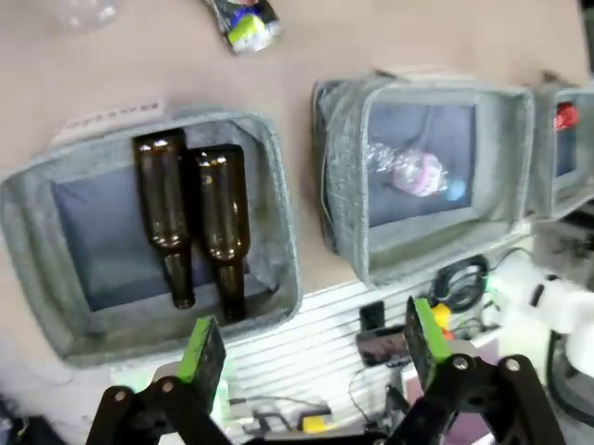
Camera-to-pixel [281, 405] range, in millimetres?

about 668 mm

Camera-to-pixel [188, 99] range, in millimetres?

about 327 mm

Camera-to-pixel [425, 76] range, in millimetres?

about 353 mm

